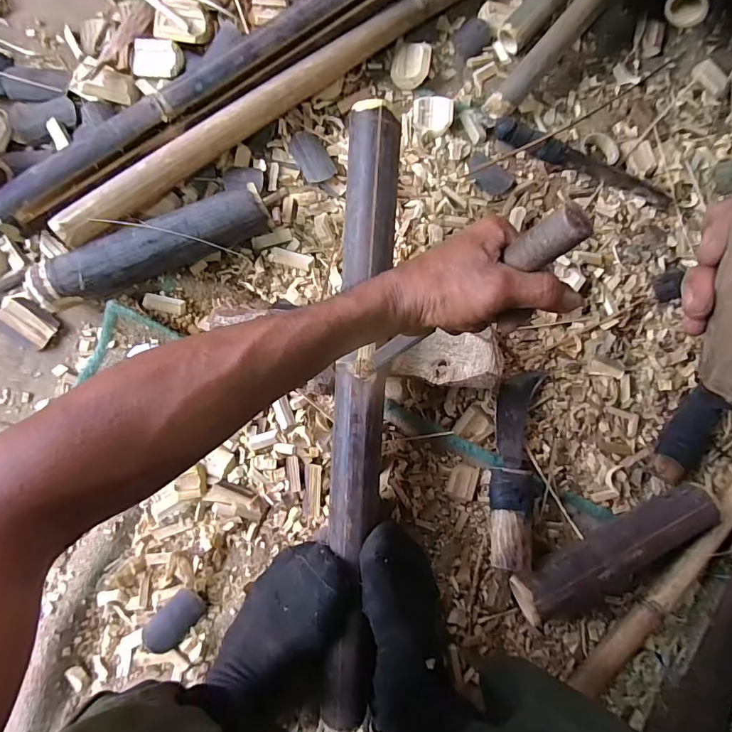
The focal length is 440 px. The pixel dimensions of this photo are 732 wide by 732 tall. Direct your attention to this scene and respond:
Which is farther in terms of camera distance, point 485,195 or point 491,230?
point 485,195

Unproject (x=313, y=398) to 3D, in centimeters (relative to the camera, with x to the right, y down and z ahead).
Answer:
(-6.3, 3.9, 53.7)

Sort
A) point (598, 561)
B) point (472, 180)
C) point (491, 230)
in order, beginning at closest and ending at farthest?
point (491, 230) < point (598, 561) < point (472, 180)

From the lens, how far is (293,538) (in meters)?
0.527

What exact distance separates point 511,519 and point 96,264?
0.542 m

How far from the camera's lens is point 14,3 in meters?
0.536

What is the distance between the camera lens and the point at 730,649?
0.523 m

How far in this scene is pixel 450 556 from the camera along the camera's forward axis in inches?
21.25

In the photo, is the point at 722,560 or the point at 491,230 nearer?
the point at 491,230

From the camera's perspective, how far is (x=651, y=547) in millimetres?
507

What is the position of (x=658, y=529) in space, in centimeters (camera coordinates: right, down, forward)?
(34.0, 18.9, 50.5)

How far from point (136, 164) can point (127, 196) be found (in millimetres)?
38

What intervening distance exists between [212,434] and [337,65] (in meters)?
0.497

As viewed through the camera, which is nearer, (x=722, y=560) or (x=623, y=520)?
(x=623, y=520)

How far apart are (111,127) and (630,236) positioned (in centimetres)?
65.0

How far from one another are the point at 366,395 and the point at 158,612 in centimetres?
33.5

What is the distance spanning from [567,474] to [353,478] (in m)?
0.288

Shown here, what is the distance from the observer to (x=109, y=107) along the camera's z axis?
1.764ft

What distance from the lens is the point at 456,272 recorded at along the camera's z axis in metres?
0.281

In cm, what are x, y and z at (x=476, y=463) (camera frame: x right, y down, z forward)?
(13.7, 12.0, 53.9)

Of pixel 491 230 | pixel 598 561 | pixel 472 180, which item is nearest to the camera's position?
pixel 491 230

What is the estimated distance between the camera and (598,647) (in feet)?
1.762

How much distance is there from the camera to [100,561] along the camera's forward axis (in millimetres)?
499
